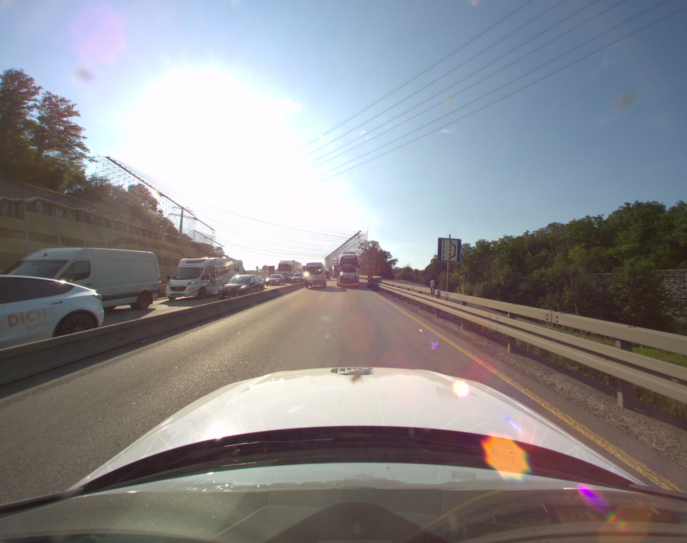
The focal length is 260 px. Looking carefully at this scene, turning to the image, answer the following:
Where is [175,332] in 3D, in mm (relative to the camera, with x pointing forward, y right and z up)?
(7065, -4761, -1699)

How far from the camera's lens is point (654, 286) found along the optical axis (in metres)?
42.6

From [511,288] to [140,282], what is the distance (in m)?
72.7

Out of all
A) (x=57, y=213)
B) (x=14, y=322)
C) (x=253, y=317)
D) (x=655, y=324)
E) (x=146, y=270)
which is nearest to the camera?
(x=14, y=322)

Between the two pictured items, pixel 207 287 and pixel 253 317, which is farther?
pixel 207 287

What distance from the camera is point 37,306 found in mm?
4991

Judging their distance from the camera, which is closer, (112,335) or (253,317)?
(112,335)

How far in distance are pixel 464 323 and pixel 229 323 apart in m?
7.30

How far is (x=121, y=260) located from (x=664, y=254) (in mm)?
113969

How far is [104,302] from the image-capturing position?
20.9ft

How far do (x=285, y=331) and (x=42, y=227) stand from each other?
63545 mm

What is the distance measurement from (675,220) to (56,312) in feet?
365

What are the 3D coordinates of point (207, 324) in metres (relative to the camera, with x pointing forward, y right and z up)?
(8.07, -4.41, -1.69)

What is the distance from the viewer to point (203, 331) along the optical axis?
7.24 m

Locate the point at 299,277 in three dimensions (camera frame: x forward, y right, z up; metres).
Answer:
(37.29, -7.09, -1.15)

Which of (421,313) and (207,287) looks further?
(207,287)

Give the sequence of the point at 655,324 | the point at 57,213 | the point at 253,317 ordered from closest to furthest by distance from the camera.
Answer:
the point at 253,317
the point at 655,324
the point at 57,213

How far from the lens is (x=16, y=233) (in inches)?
1581

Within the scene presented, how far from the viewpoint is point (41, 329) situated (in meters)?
5.00

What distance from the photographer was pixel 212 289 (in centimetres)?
1746

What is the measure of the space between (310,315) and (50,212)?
65.3m

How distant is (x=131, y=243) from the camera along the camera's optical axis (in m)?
64.6

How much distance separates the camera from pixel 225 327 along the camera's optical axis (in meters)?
7.63
